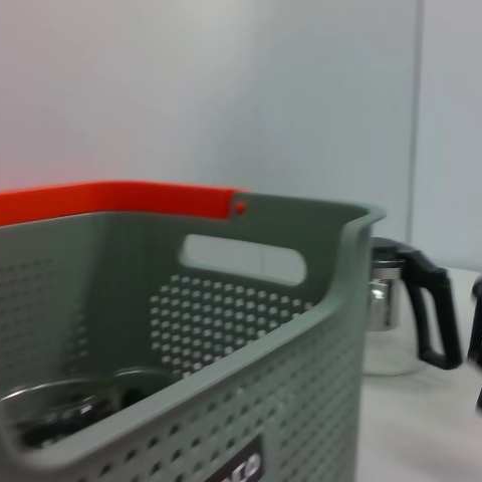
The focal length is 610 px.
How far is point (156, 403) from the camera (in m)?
0.20
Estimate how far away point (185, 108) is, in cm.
56.5
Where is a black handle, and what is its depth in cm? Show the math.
Position in the image: (420, 273)
Edges: (419, 251), (445, 368)
Size in pixels = √((445 - 419)² + (368 - 251)²) = 120 px
Actual size ≈ 10.7 cm
Depth = focal length · actual size / size in pixels = 610 · 10.7 / 120 = 54.4 cm
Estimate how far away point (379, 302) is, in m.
0.57
